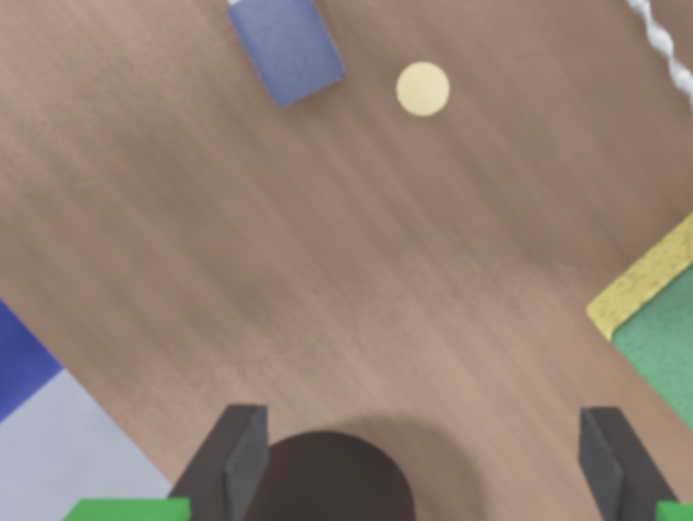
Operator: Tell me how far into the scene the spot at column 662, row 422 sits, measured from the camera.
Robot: about 0.279 metres
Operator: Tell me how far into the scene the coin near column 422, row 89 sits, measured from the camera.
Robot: about 0.254 metres
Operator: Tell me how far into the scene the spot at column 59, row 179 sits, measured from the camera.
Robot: about 0.273 metres
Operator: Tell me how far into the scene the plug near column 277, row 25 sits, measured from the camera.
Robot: about 0.241 metres
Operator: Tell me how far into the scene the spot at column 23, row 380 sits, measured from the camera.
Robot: about 0.444 metres
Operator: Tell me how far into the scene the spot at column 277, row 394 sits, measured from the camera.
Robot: about 0.287 metres
